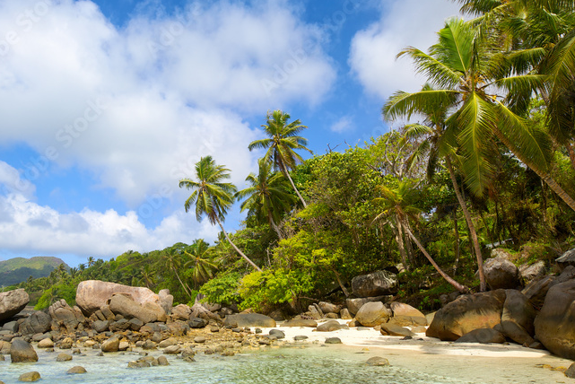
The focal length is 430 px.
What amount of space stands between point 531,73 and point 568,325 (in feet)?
26.5

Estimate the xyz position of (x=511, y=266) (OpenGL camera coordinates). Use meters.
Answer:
(9.61, -3.23, -19.44)

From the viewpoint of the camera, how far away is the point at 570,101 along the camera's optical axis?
14.6 meters

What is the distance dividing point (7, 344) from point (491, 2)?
76.8 ft

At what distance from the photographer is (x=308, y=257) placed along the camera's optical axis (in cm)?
2505

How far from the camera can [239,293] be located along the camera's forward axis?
2795 cm

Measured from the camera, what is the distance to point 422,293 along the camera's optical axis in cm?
2160

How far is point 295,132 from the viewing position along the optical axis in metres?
32.3

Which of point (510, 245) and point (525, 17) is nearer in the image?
point (525, 17)

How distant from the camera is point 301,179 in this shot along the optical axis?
34.4m

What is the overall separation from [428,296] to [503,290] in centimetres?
615

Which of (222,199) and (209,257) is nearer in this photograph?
(222,199)

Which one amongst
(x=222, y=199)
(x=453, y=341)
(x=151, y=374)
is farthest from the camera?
(x=222, y=199)

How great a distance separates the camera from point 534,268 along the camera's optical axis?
19393 millimetres

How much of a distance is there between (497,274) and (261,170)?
1754 cm

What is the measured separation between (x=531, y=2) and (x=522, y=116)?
16.4 feet

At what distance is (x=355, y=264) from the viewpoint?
2434 cm

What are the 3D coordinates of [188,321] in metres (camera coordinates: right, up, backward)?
(-5.47, -7.10, -23.07)

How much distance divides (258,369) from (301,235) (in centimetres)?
1525

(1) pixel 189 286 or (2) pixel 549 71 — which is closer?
(2) pixel 549 71

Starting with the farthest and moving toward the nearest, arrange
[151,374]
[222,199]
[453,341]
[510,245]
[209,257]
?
[209,257], [222,199], [510,245], [453,341], [151,374]

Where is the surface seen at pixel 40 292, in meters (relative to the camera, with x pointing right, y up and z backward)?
(-45.06, -18.41, -74.33)

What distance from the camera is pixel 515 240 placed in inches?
970
